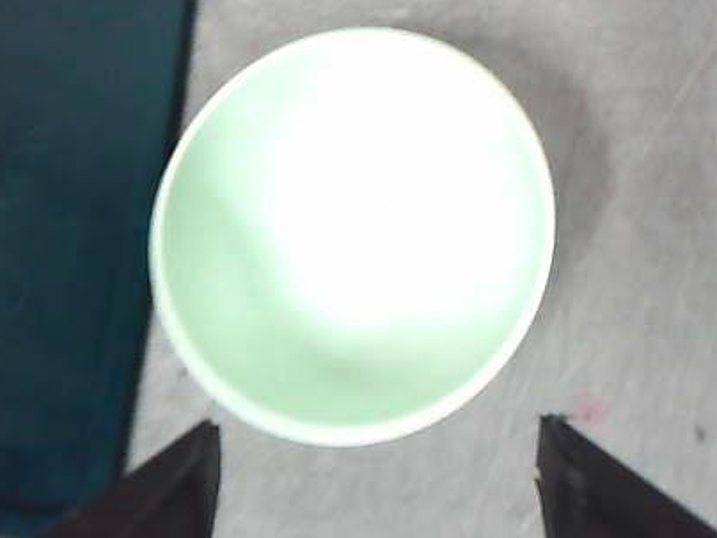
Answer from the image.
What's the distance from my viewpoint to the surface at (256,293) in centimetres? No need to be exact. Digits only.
32
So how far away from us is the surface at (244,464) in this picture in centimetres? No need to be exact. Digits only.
32
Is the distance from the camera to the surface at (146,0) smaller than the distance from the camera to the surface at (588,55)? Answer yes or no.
No.
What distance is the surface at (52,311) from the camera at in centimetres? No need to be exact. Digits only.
34
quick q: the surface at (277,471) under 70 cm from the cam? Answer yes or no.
Yes.
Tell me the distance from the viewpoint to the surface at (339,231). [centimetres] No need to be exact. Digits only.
32
